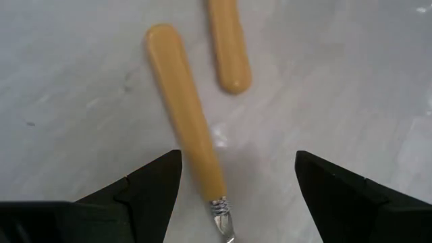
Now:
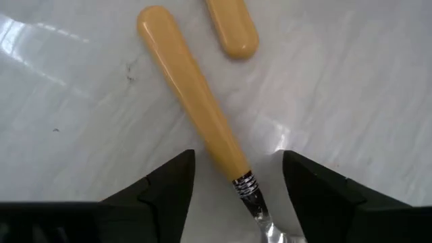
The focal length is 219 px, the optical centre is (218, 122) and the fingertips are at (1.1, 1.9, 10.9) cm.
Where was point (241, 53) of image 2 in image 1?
[233, 88]
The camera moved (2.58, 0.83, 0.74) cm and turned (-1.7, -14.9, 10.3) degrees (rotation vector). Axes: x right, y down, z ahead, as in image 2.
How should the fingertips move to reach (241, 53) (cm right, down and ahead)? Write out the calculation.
In image 1: (233, 88)
Lens distortion: small
Without the rotation = (233, 88) rotated by (1.7, 14.9, -10.3) degrees = (285, 72)
Shift in x = 285 - 241 = 44 px
Pixels from centre = 285 - 218 = 67 px
Depth = (focal length * move right - pixels from centre * move ahead) / shift = (219 * 2.58 - 67 * 0.74) / 44 = (565.02 - 49.58) / 44 = 515.44 / 44 = 11.7 cm
Right of the camera = (x - centre x) * depth / focal length = (241 - 218) * 11.7 / 219 = 1.2 cm
Down from the camera = (y - centre y) * depth / focal length = (53 - 122) * 11.7 / 219 = -3.7 cm
Offset = (right, down, depth) - fingertips = (1.2, -3.7, 11.7) - (1.1, 1.9, 10.9) = (0.1, -5.6, 0.8) cm
Is that point where the fingertips would close? no
